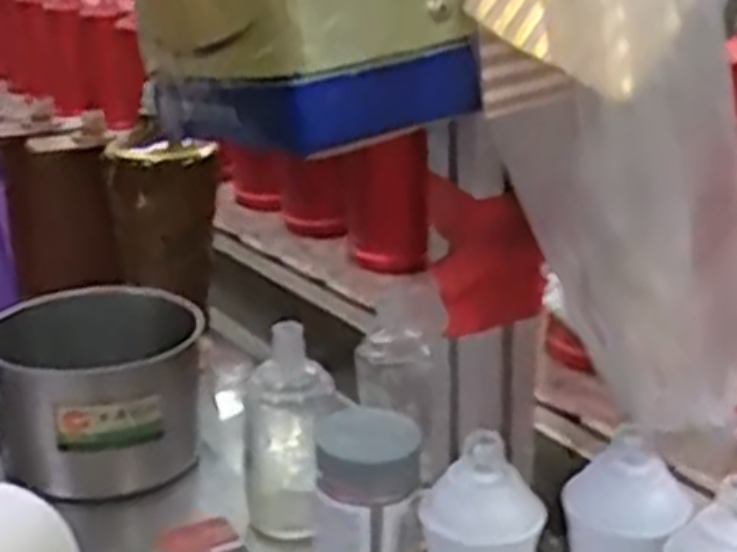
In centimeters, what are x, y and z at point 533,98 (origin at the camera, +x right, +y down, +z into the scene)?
(6.6, -7.1, 46.1)

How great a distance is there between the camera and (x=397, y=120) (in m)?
0.424

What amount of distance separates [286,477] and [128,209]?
30.6 centimetres

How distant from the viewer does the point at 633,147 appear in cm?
44.9

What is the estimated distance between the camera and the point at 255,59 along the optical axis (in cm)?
42.3

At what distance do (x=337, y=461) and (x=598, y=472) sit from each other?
0.123 metres

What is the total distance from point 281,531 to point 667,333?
297 millimetres

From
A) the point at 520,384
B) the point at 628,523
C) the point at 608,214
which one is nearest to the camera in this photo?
the point at 608,214

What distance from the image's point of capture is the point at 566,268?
480 mm

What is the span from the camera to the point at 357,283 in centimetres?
98.6

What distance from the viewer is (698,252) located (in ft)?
1.460

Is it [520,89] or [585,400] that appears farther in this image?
[585,400]

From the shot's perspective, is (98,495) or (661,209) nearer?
(661,209)

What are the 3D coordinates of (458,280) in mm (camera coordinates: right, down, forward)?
(44, 2, 559)

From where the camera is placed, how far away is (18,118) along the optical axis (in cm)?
100.1

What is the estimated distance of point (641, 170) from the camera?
1.476 ft

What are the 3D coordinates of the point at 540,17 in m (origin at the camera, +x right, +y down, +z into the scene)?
(0.067, -0.102, 0.451)

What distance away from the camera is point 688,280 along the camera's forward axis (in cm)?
45.0

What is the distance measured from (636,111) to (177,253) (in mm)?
533

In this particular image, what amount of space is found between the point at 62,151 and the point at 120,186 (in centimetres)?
6.5

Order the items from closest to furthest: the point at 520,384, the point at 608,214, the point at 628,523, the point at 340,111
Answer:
the point at 340,111 < the point at 608,214 < the point at 628,523 < the point at 520,384

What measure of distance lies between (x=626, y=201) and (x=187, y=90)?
184mm

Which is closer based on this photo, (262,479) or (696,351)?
(696,351)
